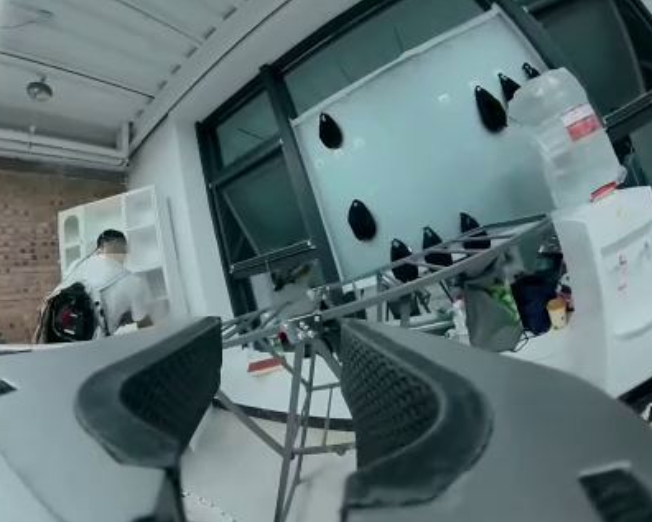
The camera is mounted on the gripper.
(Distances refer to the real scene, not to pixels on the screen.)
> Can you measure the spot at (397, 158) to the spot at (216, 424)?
Approximately 2.15 m.
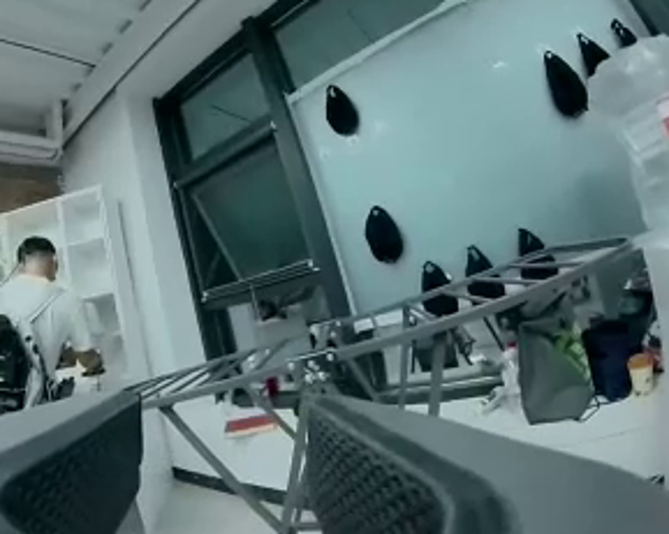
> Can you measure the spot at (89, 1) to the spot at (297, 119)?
Approximately 1.43 m.
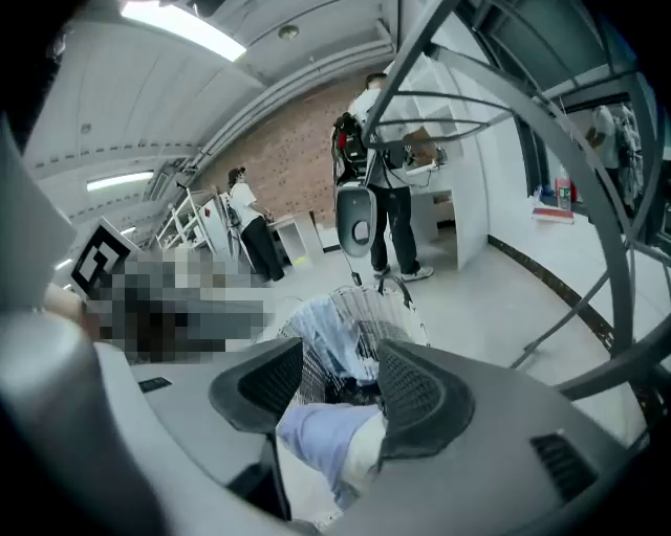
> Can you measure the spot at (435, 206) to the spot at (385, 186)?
Approximately 1.35 m.
